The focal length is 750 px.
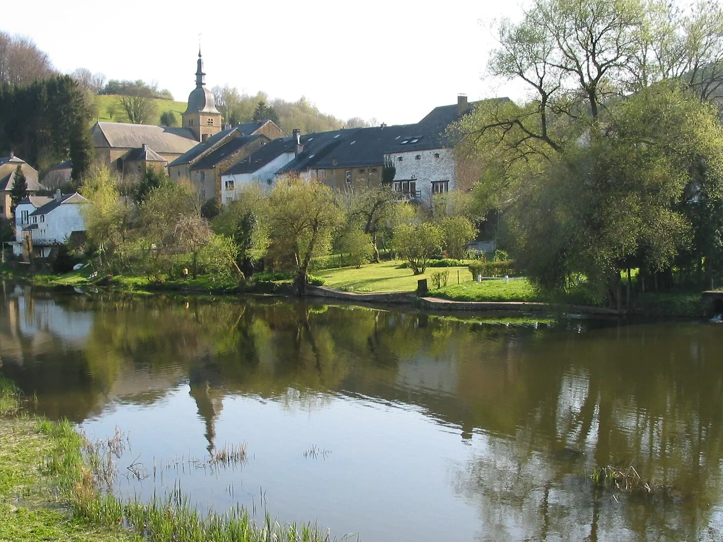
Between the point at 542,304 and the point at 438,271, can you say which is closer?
the point at 542,304

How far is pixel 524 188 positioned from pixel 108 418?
17589 millimetres

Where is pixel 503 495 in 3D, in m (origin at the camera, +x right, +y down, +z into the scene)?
(2.15, 3.41, 11.26)

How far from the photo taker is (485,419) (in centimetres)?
1548

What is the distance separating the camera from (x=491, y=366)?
2047 cm

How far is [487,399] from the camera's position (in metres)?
17.1

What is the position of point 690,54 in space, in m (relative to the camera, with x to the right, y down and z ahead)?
(14.19, -9.36, 32.69)

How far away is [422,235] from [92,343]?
17.8m

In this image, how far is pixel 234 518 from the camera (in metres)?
10.0

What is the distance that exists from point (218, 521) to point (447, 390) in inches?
371

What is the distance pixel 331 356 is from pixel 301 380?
3.36 meters

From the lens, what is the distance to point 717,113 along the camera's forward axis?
29.8 metres

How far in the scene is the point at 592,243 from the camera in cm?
2571

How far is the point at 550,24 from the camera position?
29545 millimetres

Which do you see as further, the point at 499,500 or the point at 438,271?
the point at 438,271

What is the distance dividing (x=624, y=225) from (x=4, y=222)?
60458mm

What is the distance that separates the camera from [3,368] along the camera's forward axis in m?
21.9

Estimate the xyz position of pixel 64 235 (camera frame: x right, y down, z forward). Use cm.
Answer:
(-2396, -284, 6031)

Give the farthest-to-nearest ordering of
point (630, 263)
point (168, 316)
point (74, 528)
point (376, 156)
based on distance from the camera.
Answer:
1. point (376, 156)
2. point (168, 316)
3. point (630, 263)
4. point (74, 528)

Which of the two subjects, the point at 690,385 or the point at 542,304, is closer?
the point at 690,385

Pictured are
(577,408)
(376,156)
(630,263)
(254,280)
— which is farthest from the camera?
(376,156)

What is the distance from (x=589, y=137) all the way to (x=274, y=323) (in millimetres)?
14489

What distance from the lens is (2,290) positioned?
47.1m
